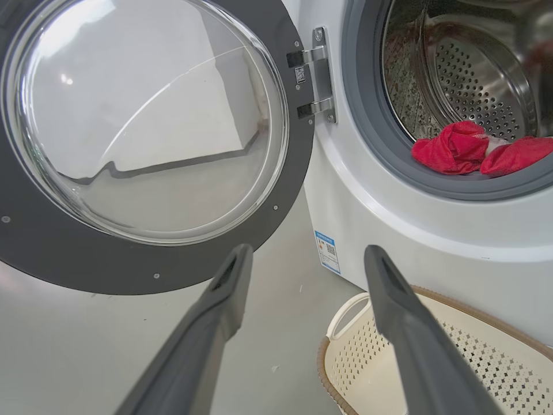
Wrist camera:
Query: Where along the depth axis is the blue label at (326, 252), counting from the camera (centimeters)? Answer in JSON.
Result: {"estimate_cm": 66}
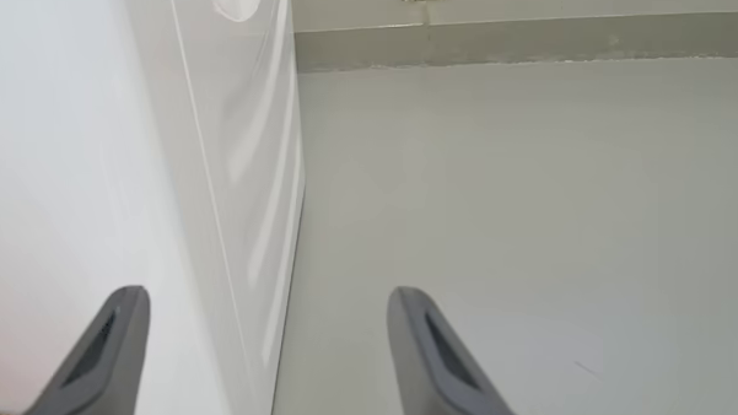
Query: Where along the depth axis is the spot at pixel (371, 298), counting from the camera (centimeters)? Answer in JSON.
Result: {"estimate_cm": 60}
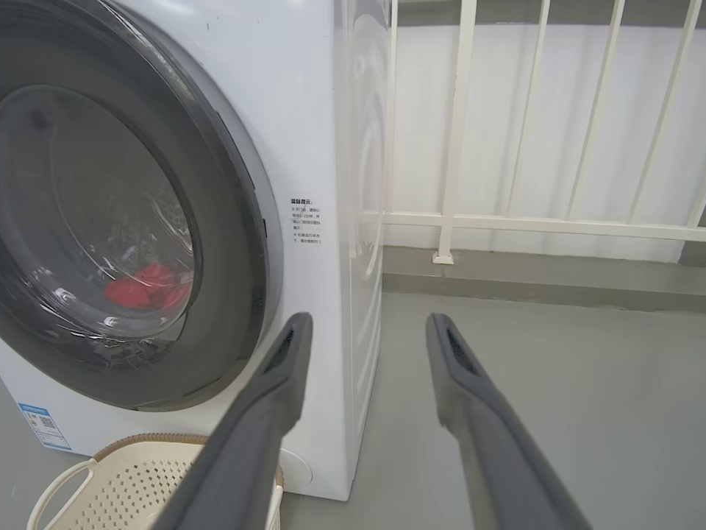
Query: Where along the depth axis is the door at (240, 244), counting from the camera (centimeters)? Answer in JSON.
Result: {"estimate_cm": 32}
